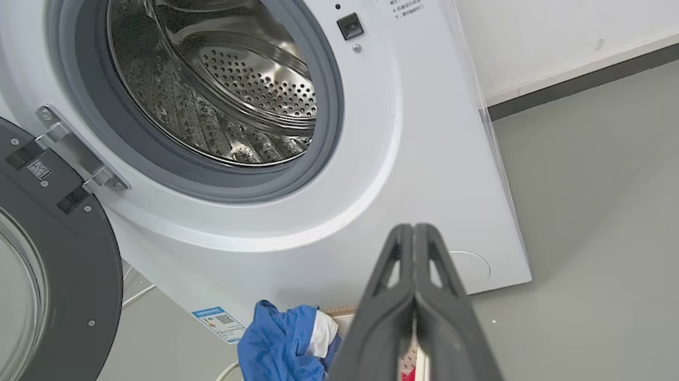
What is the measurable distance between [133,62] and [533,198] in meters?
0.75

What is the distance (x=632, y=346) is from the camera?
47.9 cm

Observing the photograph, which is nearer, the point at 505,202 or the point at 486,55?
the point at 505,202

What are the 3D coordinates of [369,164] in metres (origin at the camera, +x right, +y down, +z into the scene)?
(0.039, -0.034, 0.532)

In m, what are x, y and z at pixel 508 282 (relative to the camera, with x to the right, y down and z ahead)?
(0.268, 0.147, 0.611)

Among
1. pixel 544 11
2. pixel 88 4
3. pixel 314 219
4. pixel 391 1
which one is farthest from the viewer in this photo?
pixel 544 11

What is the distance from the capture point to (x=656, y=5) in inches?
32.65

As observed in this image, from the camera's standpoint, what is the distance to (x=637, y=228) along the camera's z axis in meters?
0.61

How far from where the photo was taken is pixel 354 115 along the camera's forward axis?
1.631ft

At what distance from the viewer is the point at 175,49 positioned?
0.90 metres

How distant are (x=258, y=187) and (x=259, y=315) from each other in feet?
0.65

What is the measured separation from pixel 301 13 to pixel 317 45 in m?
0.03

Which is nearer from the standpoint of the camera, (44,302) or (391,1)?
(391,1)

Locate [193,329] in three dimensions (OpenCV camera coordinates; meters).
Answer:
(-0.346, 0.333, 1.014)

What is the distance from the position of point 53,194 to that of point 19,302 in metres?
0.14

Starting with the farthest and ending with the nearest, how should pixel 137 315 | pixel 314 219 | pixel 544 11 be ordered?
pixel 137 315 → pixel 544 11 → pixel 314 219

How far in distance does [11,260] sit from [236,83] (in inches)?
20.99

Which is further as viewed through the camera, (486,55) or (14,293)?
(486,55)

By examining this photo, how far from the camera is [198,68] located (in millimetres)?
918

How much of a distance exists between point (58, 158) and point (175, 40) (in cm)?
40.6

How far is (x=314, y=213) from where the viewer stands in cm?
60.1

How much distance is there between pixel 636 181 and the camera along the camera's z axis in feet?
2.23

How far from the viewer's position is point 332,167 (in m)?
0.55
